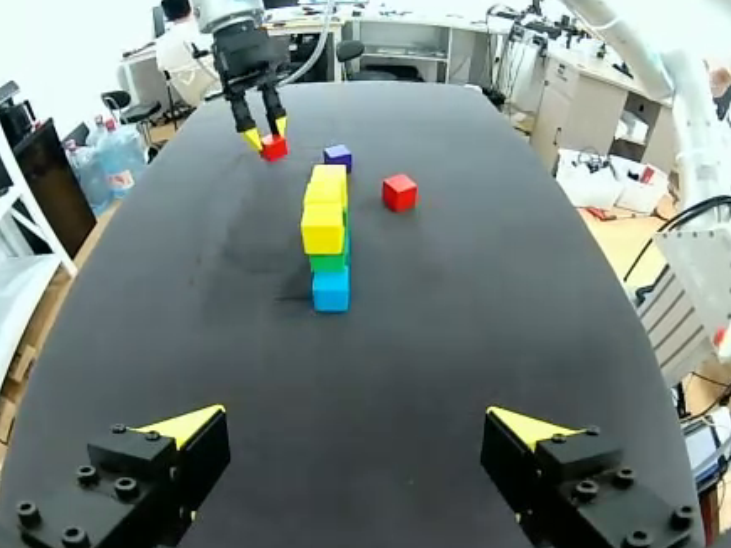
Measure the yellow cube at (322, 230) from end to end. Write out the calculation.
True span ≈ 4.2 cm
Endpoints: (322, 204), (322, 254)
Span in the image = 254 - 204 = 50 px
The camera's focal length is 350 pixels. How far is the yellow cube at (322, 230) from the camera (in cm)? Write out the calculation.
Depth = focal length × true span / span in the image = 350 × 4.2 / 50 = 29.4 cm
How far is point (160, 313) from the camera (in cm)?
32.5
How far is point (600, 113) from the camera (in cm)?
154.4
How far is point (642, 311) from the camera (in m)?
0.56
